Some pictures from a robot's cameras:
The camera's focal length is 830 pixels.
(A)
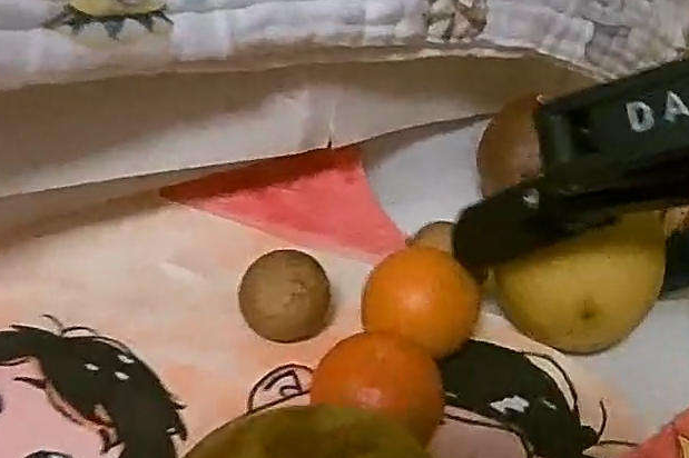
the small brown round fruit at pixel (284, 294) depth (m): 0.237
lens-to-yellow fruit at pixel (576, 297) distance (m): 0.223
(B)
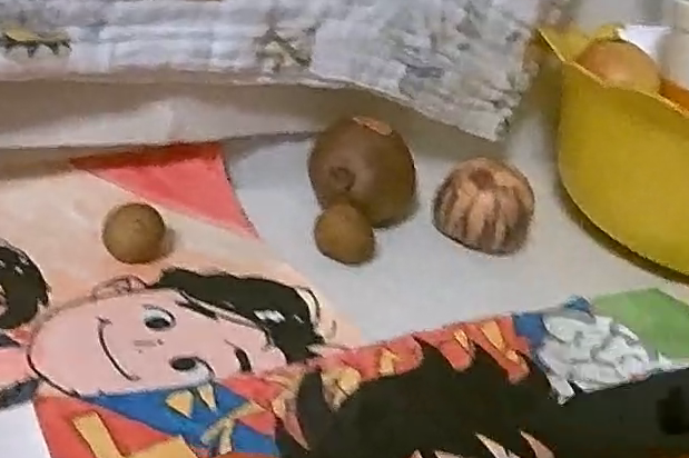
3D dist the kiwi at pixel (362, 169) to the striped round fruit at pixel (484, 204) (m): 0.065
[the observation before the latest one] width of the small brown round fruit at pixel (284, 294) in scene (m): 0.028
